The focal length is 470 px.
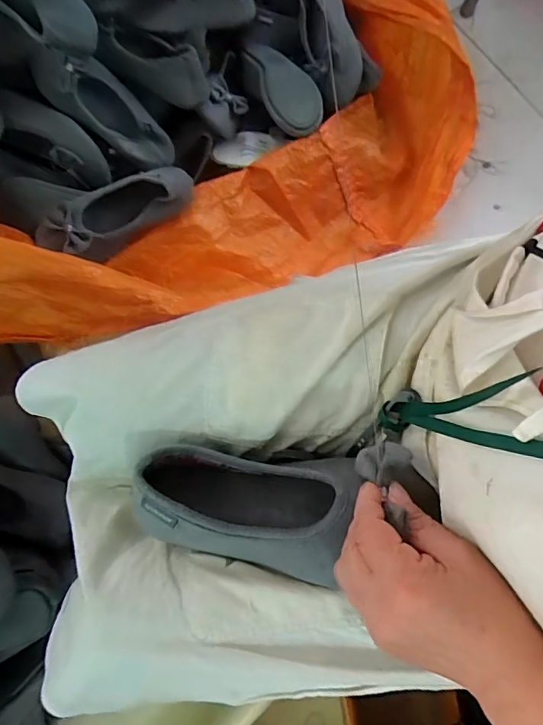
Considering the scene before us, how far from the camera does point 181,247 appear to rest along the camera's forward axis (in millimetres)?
745

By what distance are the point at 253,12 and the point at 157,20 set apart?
19.9 centimetres

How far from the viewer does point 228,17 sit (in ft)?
2.713

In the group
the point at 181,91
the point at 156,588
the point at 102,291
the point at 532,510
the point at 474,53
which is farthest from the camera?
the point at 474,53

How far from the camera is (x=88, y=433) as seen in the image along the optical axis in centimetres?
37.7

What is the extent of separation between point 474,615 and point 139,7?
90.6 centimetres

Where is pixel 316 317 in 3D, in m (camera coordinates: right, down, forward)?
(0.037, -0.037, 0.382)

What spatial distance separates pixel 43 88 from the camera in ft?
2.400

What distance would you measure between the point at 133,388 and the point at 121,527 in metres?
0.131

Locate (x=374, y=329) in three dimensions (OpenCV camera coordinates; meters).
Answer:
(0.082, -0.027, 0.373)

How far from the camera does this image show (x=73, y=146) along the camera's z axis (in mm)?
733

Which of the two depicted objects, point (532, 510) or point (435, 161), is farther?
point (435, 161)

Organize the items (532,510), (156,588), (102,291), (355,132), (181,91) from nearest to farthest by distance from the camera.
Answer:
(532,510) < (156,588) < (102,291) < (181,91) < (355,132)

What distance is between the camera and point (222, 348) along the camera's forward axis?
380 mm

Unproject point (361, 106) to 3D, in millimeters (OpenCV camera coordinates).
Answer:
(166, -471, 855)

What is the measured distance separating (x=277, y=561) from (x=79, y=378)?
211 mm

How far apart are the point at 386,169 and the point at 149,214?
1.472 ft

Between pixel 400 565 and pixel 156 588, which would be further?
pixel 156 588

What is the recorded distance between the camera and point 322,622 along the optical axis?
1.108 feet

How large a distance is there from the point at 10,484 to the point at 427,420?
0.611 m

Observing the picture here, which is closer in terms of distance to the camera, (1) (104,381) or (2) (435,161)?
(1) (104,381)

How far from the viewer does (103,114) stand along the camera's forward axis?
2.506 ft

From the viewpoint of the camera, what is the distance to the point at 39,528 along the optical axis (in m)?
0.671
